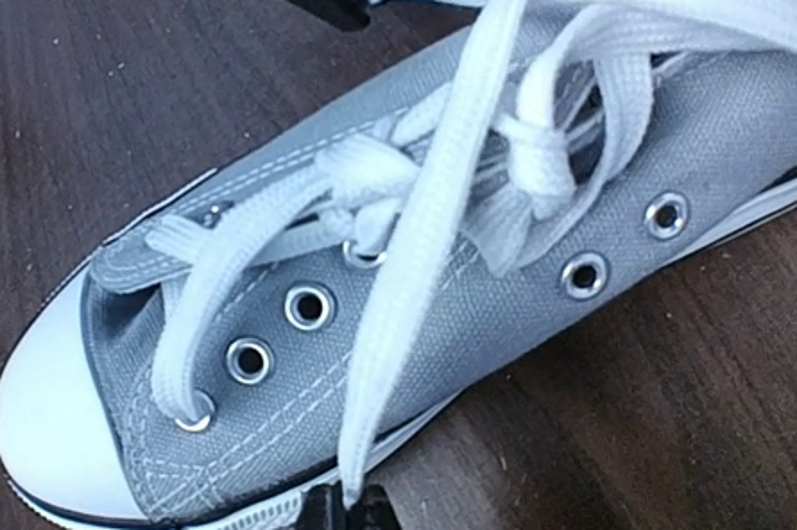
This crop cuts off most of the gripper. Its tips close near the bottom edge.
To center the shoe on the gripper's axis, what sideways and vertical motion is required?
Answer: right 1.7 inches, up 2.6 inches
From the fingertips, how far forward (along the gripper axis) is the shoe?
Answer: ~0.7 inches
